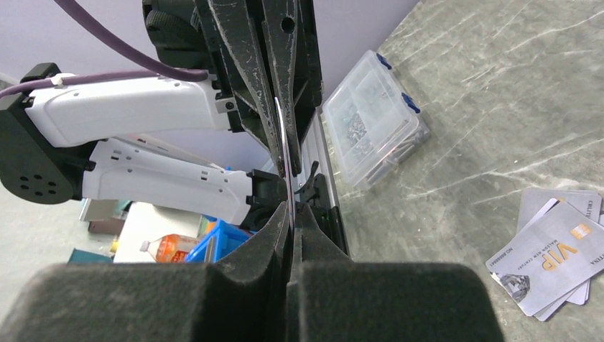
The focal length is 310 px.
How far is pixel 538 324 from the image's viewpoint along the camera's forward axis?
0.801ft

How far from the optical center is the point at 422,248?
355mm

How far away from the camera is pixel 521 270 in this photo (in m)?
0.261

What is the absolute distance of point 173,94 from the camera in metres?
0.296

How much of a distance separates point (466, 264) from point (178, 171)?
34.8cm

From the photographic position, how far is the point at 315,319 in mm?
30

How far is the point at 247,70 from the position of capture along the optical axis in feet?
0.545

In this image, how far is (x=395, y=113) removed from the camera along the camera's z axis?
40.4 cm

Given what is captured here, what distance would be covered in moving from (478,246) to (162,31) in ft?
1.138

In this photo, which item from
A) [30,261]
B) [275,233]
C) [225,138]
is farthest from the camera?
[30,261]

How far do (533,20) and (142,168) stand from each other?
476mm

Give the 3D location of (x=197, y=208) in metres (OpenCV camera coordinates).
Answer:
(-0.138, 0.049, 0.417)

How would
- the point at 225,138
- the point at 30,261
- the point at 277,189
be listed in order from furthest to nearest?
the point at 30,261 > the point at 225,138 > the point at 277,189

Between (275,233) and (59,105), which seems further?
(59,105)

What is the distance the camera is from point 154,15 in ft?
0.800

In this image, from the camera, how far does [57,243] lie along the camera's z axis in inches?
98.44

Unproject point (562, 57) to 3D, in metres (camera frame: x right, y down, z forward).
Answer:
(0.254, -0.111, 0.295)

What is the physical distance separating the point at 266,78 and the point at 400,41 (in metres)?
0.438

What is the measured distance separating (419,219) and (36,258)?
2.961 meters

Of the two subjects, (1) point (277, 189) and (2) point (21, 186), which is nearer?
(2) point (21, 186)

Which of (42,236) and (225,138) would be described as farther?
(42,236)

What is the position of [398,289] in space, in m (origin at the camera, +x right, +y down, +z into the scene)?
(0.010, 0.012, 0.031)

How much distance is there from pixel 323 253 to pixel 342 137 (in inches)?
16.31
